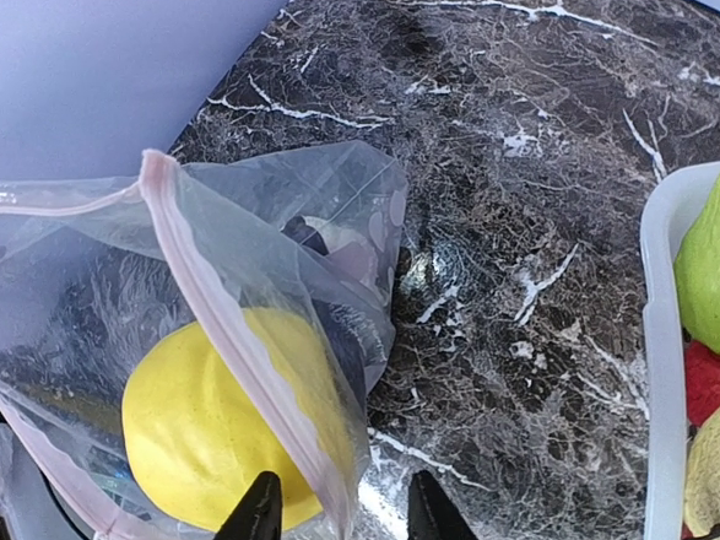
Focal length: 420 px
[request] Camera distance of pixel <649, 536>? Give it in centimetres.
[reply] That's 12.3 centimetres.
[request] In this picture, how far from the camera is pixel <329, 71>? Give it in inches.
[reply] Around 16.5 inches.
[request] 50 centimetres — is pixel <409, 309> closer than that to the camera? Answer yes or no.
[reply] yes
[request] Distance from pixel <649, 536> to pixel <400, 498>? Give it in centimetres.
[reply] 18.3 centimetres or so.
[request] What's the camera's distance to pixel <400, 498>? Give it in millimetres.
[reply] About 271 millimetres.
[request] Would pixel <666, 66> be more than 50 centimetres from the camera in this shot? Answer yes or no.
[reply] no
